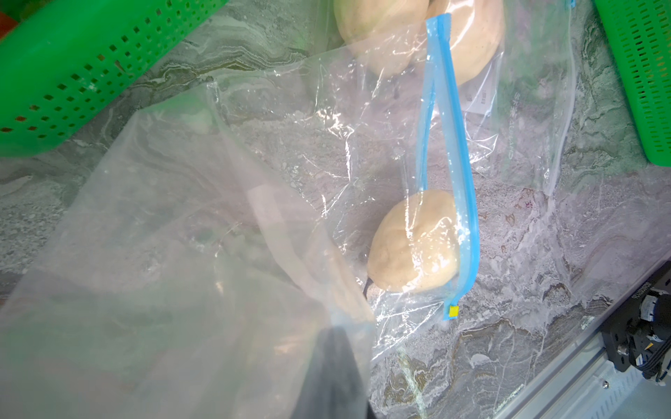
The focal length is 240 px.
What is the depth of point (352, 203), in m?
0.218
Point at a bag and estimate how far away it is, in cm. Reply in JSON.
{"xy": [336, 124], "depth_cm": 21.4}
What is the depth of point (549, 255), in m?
0.301
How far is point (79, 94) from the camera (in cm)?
12.5
